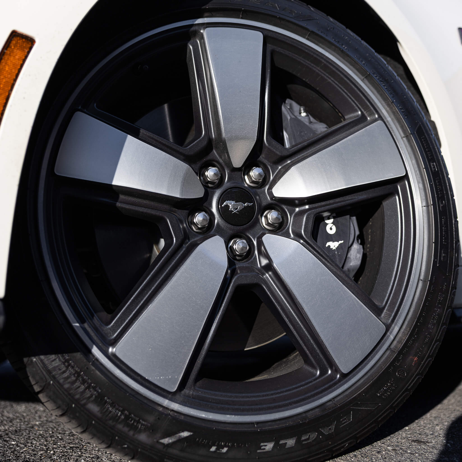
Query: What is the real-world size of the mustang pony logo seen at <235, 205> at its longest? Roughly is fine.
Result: 4 cm.
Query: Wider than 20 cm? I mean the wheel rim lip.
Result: Yes.
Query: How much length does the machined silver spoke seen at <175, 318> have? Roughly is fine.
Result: 19 cm.
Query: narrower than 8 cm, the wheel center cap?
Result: Yes.
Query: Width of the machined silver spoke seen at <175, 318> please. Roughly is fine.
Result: 7 cm.
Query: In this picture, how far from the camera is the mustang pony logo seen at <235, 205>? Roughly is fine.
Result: 86 cm.
